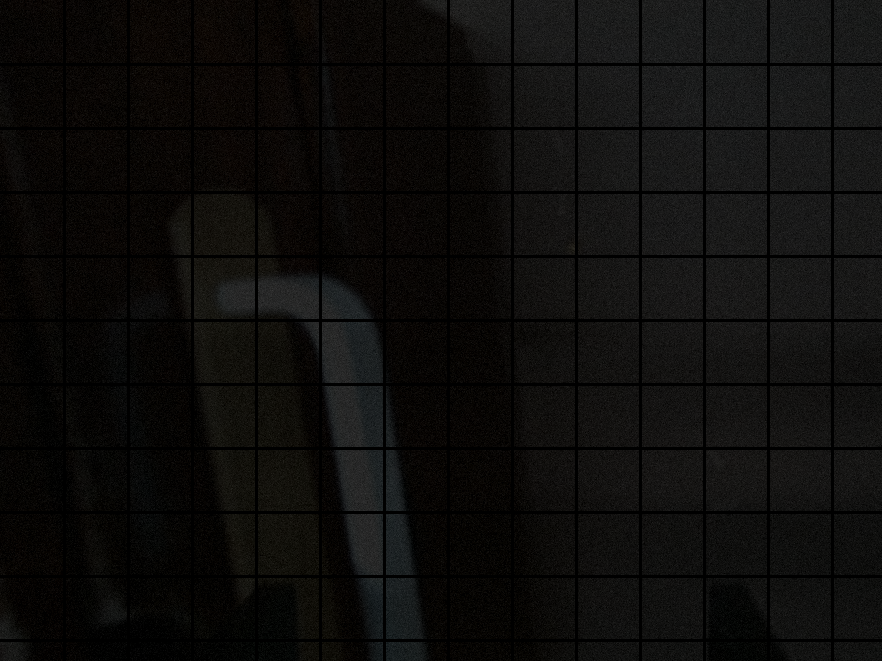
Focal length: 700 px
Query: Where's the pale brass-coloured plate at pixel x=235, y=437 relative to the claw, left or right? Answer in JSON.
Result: {"value": "left"}
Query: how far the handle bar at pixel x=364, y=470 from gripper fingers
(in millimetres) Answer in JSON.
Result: {"value_mm": 46}
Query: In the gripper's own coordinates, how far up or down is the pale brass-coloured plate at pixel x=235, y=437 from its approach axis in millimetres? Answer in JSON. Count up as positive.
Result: {"up_mm": 40}
